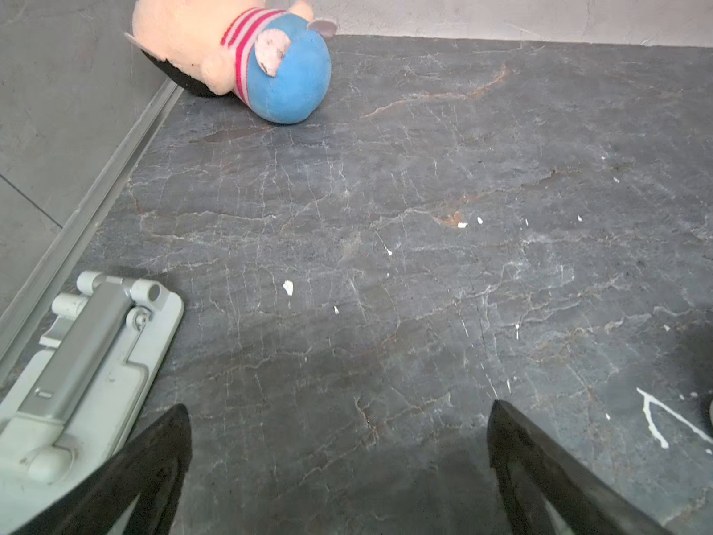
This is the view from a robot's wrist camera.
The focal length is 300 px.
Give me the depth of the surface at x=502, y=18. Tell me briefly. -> Depth: 366 millimeters.
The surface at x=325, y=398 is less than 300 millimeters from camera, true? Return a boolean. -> True
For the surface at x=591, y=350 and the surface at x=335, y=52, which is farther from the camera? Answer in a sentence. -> The surface at x=335, y=52 is more distant.
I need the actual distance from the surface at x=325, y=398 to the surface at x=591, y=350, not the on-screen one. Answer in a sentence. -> It comes to 155 millimeters.
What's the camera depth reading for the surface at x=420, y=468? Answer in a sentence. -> It's 149 millimeters away.
